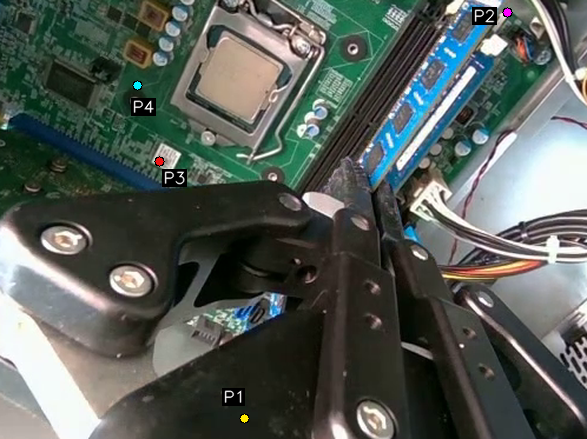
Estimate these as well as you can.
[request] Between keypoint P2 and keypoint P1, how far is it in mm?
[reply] Approx. 200 mm
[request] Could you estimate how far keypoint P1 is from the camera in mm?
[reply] Approx. 65 mm
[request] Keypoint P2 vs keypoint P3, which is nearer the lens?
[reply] Keypoint P2
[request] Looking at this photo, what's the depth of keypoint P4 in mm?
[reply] Approx. 222 mm
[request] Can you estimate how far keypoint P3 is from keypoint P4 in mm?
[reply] Approx. 39 mm
